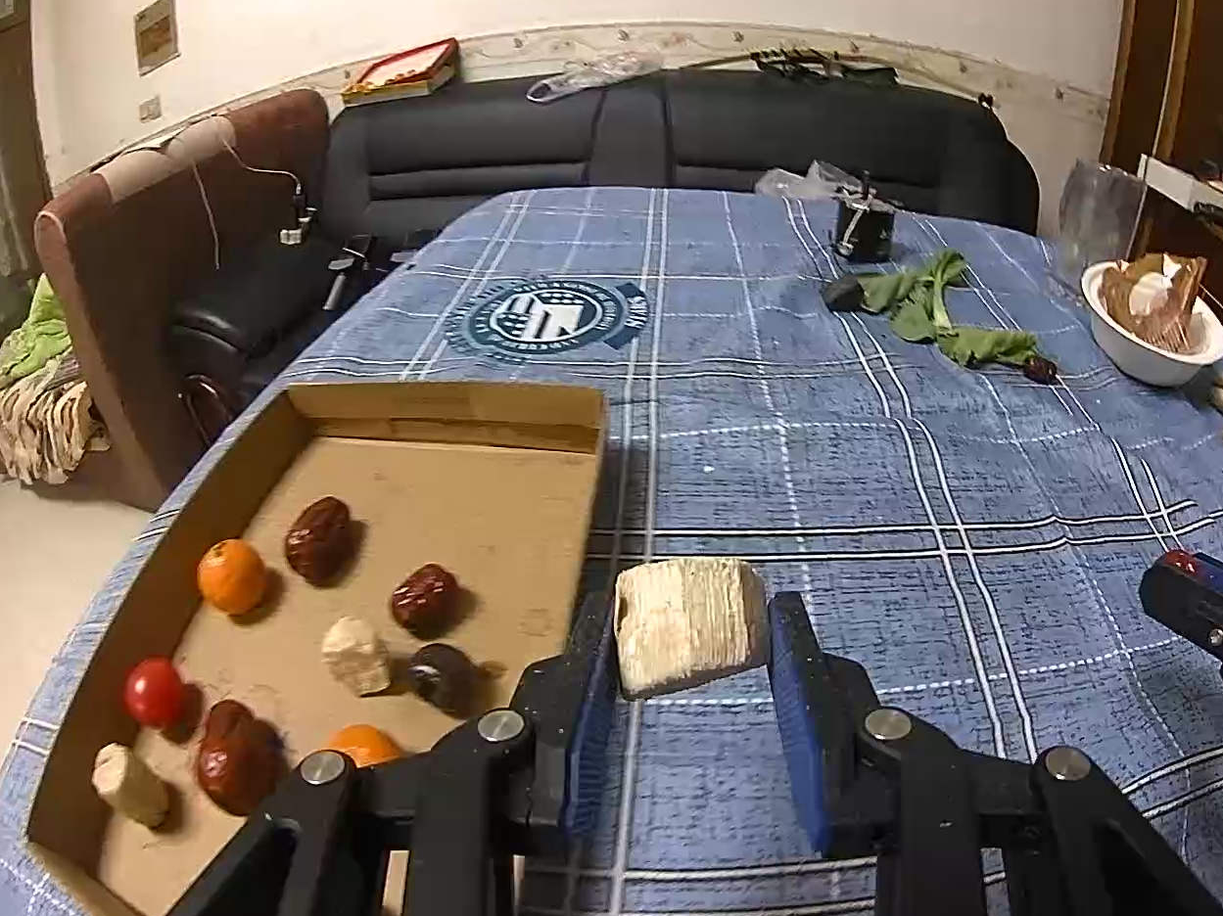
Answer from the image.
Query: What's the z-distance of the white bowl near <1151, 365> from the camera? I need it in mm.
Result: 380mm
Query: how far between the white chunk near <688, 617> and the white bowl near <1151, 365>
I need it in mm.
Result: 472mm
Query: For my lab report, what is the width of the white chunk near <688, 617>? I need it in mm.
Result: 28mm
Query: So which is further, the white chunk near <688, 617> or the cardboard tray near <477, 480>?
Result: the cardboard tray
